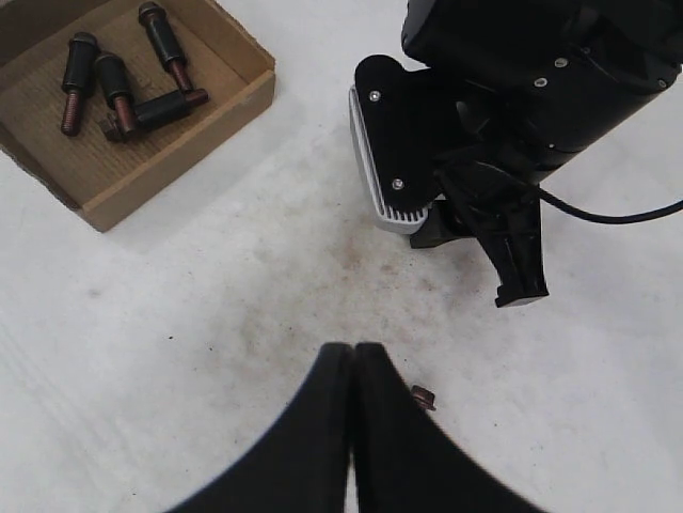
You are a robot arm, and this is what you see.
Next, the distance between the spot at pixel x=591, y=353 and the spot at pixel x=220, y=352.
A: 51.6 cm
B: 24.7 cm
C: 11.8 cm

B: 24.7 cm

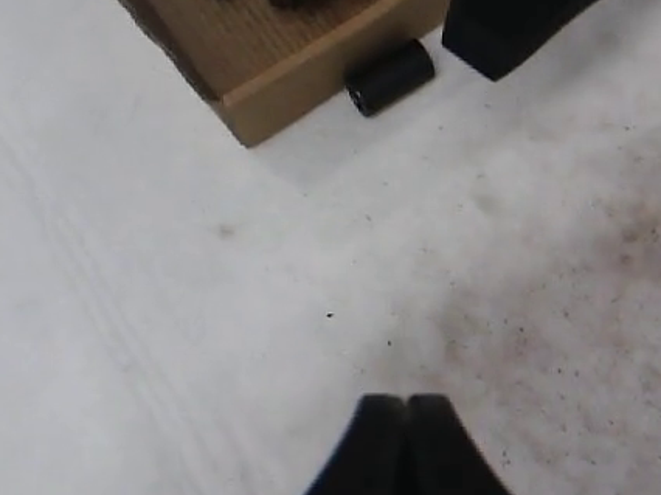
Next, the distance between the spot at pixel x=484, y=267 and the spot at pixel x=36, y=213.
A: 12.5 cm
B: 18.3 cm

B: 18.3 cm

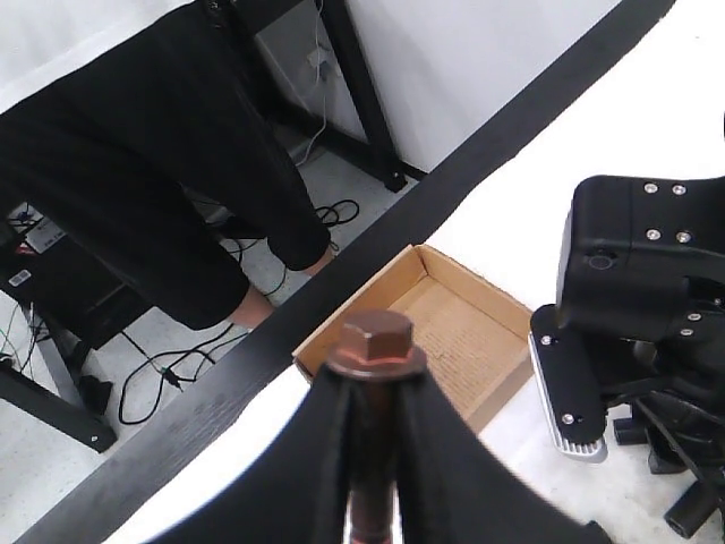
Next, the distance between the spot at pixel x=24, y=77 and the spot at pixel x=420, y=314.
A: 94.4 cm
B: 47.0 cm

B: 47.0 cm

